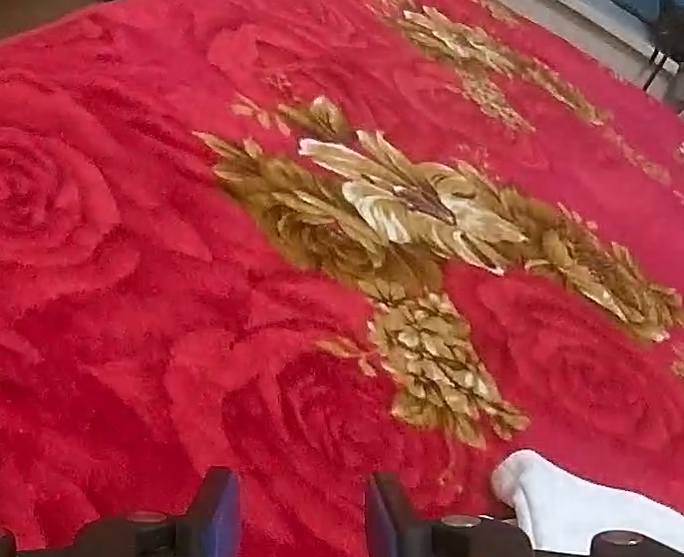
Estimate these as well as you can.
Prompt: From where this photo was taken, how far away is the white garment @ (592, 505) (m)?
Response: That's 0.39 m.

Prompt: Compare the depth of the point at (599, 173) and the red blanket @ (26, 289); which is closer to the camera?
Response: That's the red blanket @ (26, 289).

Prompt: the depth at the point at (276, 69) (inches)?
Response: Around 28 in.

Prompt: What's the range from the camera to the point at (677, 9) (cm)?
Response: 208 cm, roughly.

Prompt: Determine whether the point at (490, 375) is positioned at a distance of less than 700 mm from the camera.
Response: yes

